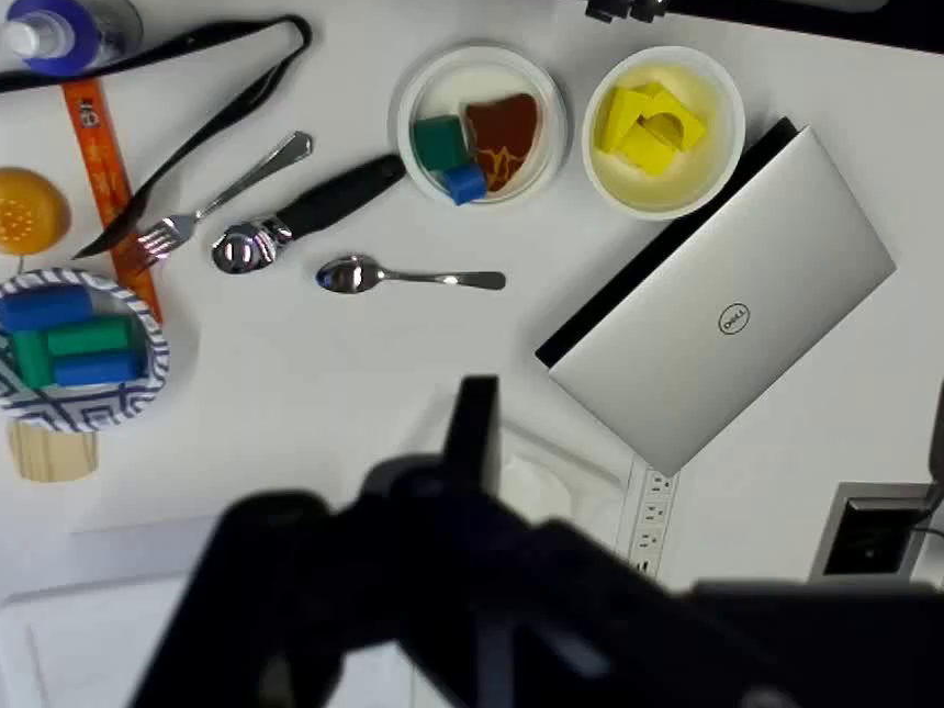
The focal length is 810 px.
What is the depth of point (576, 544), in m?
0.095
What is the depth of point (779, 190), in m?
0.780
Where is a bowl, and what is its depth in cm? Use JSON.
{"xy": [63, 414], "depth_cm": 70.1}
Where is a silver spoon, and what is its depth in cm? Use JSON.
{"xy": [411, 277], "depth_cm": 77.2}
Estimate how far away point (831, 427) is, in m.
0.972
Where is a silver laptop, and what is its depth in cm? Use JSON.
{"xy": [723, 303], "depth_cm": 81.2}
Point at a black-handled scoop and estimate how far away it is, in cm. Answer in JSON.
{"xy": [326, 204], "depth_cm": 69.7}
